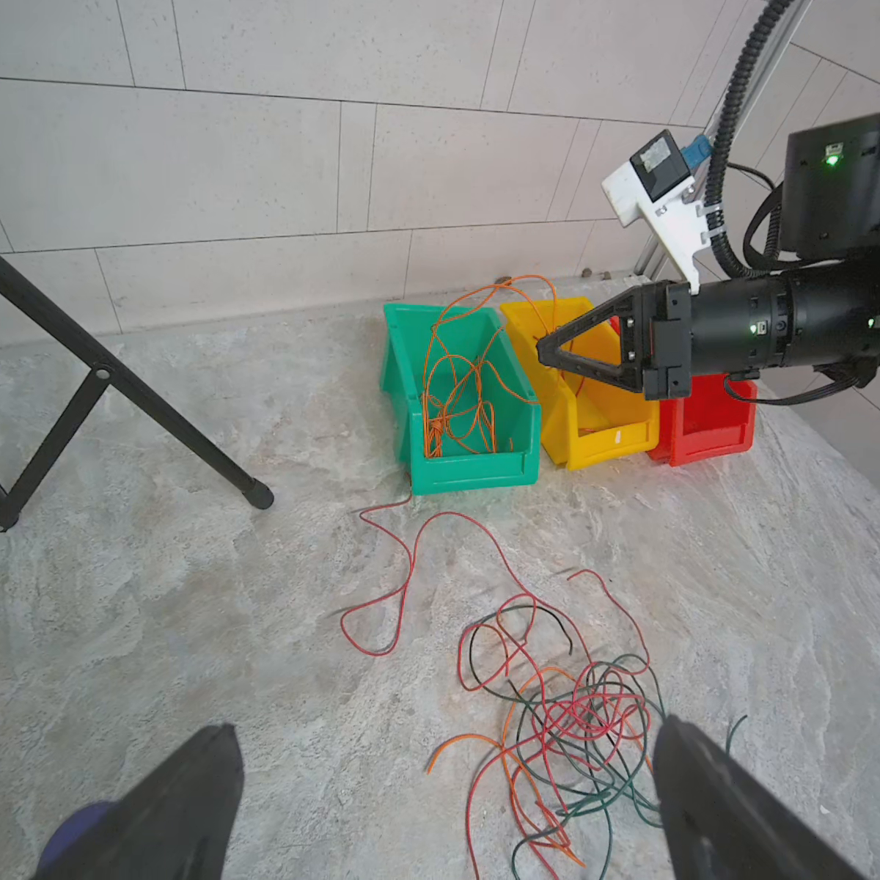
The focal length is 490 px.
<question>How far to the side of the end effector does the yellow bin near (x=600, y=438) lie?</question>
<answer>Right 0.146 metres.</answer>
<question>How far ahead of the fingertips is the yellow bin, measured along the gripper's pointing direction?</question>
<answer>Approximately 0.378 metres.</answer>
